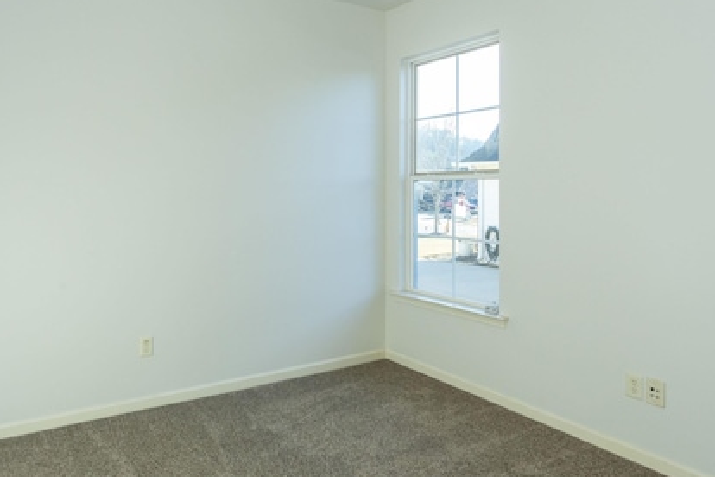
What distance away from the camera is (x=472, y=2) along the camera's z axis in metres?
3.37

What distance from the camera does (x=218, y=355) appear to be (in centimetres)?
335

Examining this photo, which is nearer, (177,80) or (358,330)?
(177,80)

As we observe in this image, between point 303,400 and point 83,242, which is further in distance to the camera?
point 303,400

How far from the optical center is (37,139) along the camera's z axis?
8.54 feet

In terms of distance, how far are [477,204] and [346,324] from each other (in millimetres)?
1240

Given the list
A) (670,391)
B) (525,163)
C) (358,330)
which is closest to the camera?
(670,391)

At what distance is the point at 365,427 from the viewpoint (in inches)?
117

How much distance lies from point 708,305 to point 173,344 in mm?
2675

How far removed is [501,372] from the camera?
338cm

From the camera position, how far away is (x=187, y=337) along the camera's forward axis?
3.21 metres

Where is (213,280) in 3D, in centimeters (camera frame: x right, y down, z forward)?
(-90, 26, 329)

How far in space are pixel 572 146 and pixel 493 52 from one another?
32.9 inches

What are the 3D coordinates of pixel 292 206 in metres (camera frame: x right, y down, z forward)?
(-0.45, -0.22, 3.60)

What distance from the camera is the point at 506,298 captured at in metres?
3.33

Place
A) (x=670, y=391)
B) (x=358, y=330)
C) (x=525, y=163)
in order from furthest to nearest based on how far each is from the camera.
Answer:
(x=358, y=330)
(x=525, y=163)
(x=670, y=391)

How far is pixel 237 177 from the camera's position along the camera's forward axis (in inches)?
131

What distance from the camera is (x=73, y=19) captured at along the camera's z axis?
8.75ft

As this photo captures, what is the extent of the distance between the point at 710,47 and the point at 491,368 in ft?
6.52

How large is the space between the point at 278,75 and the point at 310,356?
6.29ft

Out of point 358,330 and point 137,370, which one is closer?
point 137,370

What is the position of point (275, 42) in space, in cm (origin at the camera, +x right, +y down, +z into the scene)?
(-55, -129, 344)

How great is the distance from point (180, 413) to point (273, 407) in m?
0.54
